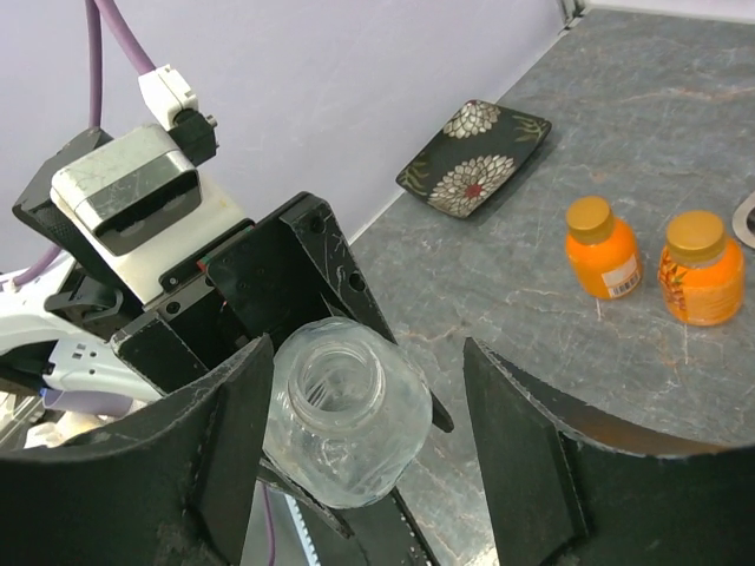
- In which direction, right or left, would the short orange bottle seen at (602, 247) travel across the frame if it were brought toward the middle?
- Left
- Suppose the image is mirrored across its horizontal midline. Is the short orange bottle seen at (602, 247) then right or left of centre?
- Right
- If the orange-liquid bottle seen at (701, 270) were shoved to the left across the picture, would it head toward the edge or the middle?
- The middle
